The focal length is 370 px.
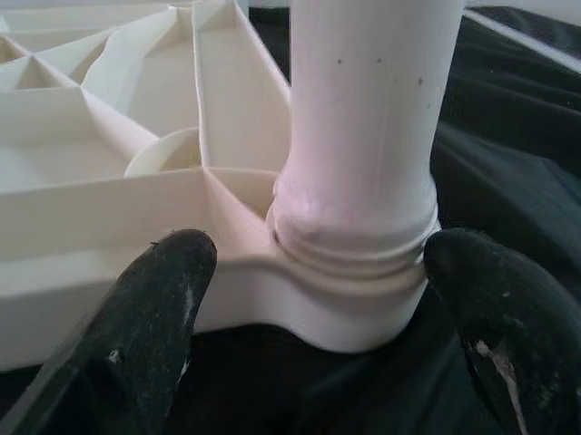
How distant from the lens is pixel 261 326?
0.119 meters

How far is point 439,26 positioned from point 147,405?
0.088 metres

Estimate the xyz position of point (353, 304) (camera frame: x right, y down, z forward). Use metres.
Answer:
(0.018, 0.025, 0.101)

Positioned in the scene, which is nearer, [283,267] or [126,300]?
[126,300]

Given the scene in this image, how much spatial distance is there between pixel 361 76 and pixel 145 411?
0.074 metres

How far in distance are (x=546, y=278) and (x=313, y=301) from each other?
0.055 meters

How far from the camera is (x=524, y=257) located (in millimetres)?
73

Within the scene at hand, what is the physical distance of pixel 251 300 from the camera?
113 mm

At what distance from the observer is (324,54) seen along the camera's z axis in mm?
74

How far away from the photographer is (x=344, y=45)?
2.82 inches

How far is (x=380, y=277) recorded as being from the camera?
99 mm

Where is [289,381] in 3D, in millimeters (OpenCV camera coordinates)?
(0, 52, 113)

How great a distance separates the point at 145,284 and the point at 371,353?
3.19 inches

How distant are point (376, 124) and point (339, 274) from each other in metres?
0.041

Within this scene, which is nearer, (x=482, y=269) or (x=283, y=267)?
(x=482, y=269)

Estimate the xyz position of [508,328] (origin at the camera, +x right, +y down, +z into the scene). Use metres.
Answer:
(0.039, 0.020, 0.065)

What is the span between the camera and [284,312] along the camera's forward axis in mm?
112

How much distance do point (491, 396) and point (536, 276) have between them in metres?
0.024

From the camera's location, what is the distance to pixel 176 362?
0.073 metres

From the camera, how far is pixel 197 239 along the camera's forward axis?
0.089 meters
